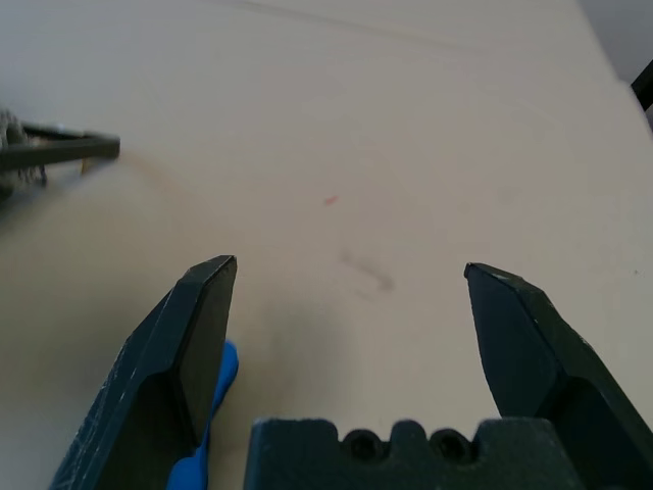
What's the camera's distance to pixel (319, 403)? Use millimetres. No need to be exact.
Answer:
176
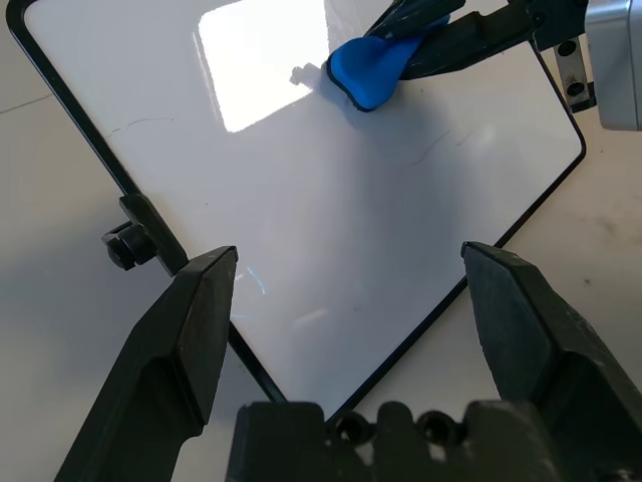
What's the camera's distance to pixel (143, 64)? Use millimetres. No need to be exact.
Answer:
106
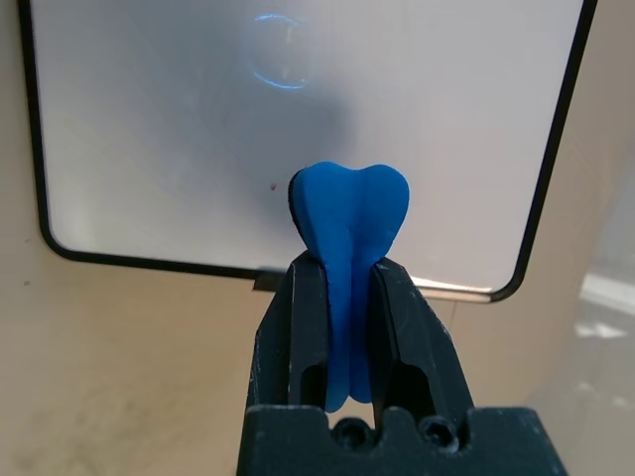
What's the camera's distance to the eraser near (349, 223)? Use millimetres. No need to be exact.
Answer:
107
